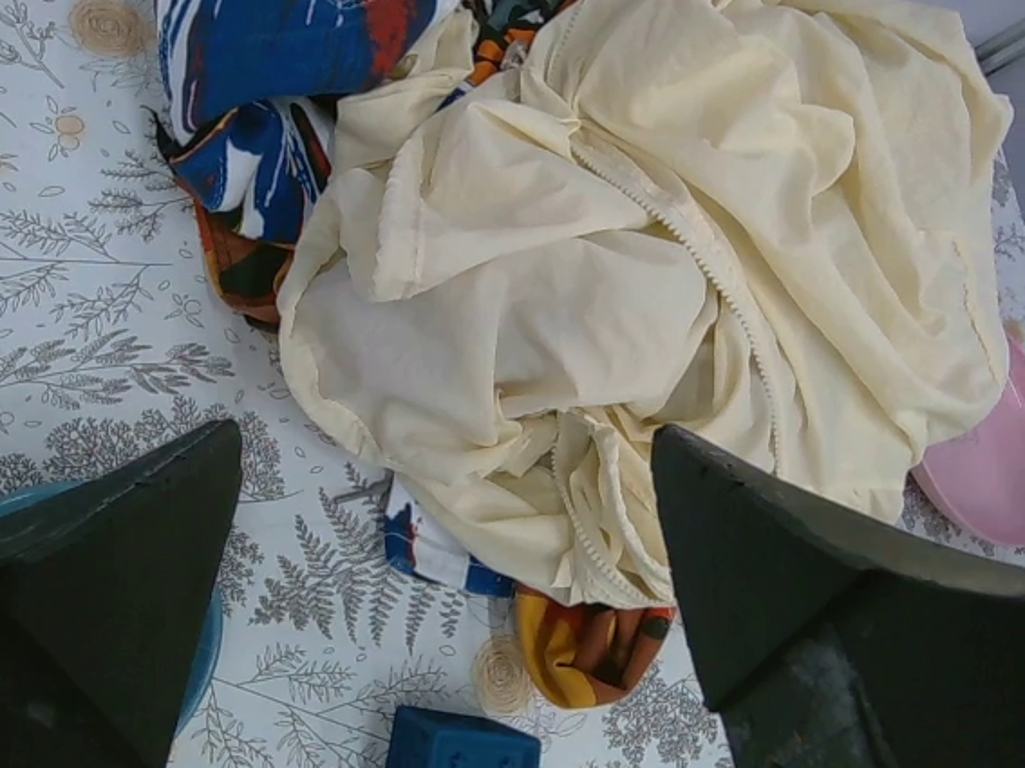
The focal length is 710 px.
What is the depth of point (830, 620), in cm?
7.9
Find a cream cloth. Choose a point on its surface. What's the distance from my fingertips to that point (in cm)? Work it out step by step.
Where the fingertips would meet: pixel (441, 439), depth ~ 14.9 cm
Cream cloth: pixel (648, 253), depth ~ 29.4 cm
Ahead = object depth - fingertip depth = 29.4 - 14.9 = 14.5 cm
Right of the fingertips ~ 8.4 cm
Down from the fingertips ~ -5.9 cm
Straight-line distance = sqrt(ahead**2 + right**2 + down**2) = sqrt(14.5**2 + 8.4**2 + (-5.9)**2) = 17.8 cm
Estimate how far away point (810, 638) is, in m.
0.083
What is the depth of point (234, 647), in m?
0.324
